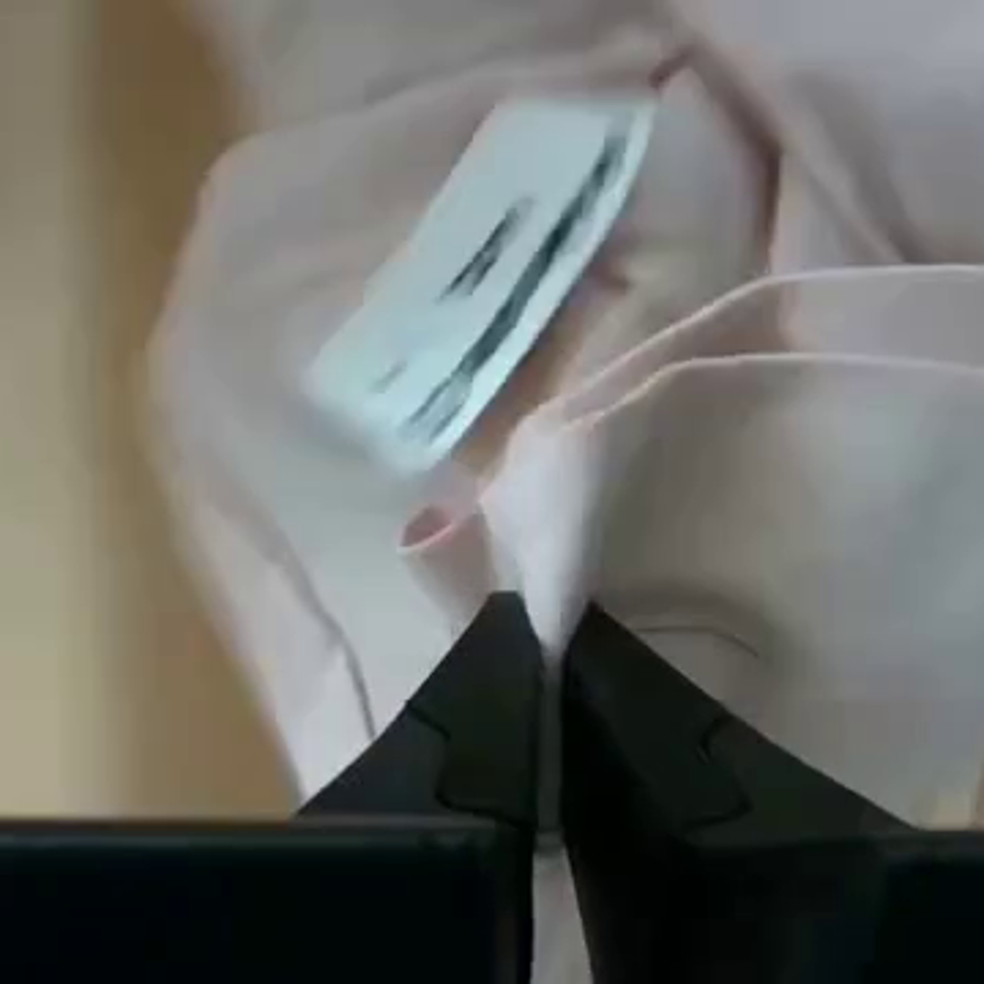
what length is the white label seen at (411,370) 0.066 m.
Let me know whether the white label seen at (411,370) exceeds 0.07 m in width. No.
Estimate how far the light pink cloth seen at (848,446) lies from the white label seen at (411,370) in the physical scene. 0.068 m.
Need depth of the white label seen at (411,370) from the camera. 0.146 m.
Say the depth of the light pink cloth seen at (848,446). 0.127 m.
